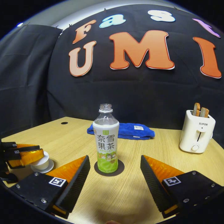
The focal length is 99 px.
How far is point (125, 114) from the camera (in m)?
0.53
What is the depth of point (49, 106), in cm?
83.4
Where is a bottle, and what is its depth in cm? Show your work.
Position in the image: (107, 140)
Endpoints: (95, 138), (117, 138)
Span in pixels = 117 - 95 = 22 px
Real span ≈ 4.5 cm
Distance = focal length × real span / span in pixels = 99 × 4.5 / 22 = 20.2 cm
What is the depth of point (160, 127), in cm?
47.9
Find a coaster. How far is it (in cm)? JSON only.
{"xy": [119, 169], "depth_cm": 23.2}
